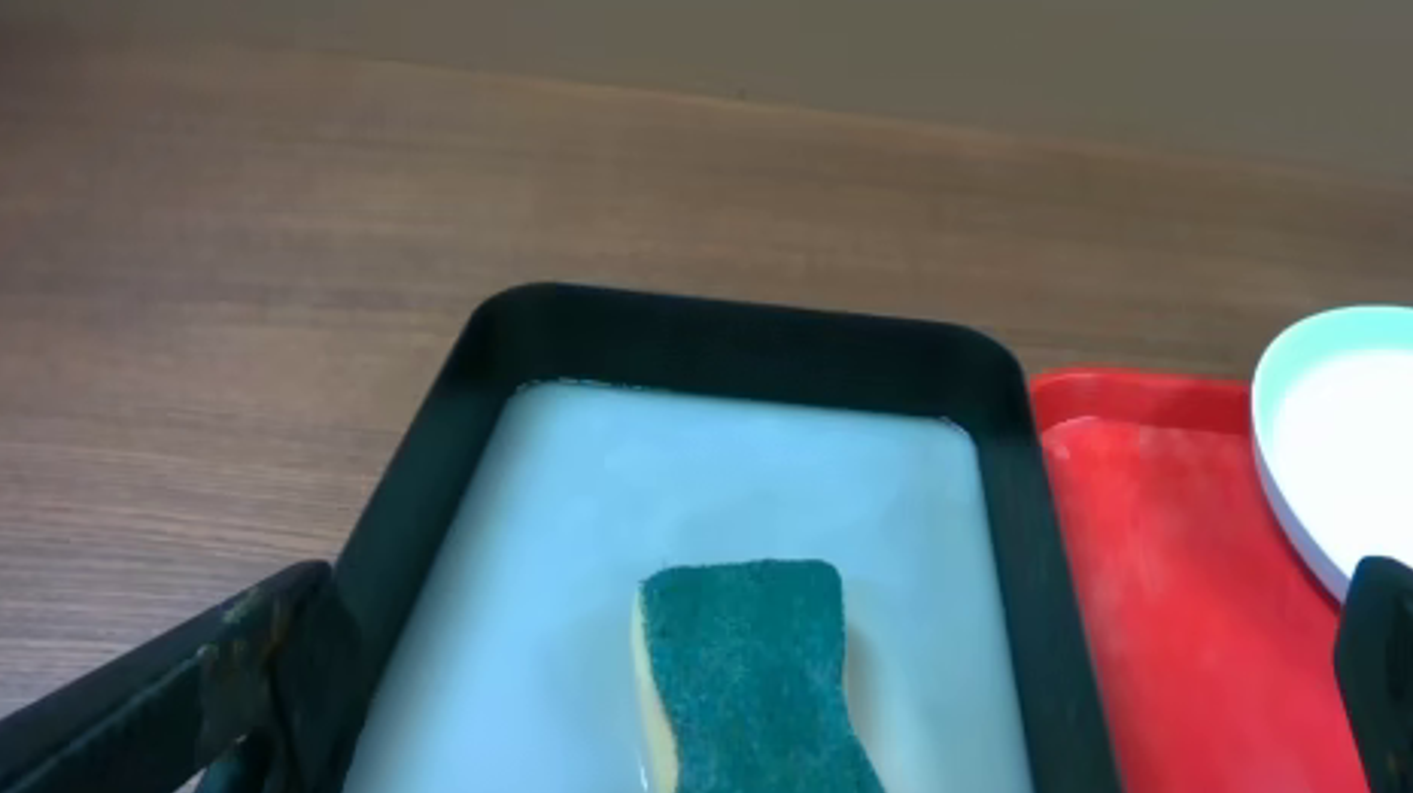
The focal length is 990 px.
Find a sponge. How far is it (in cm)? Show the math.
Pixel: (736, 624)
Edge pixels: (643, 700), (840, 684)
Size in the image = √((840 - 643)² + (700 - 684)²) = 198 px
Physical size ≈ 4.8 cm
Distance from the camera = focal length × physical size / size in the image = 990 × 4.8 / 198 = 24.0 cm
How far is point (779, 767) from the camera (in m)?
0.22
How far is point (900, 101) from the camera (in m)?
0.60
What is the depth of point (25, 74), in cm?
51.8
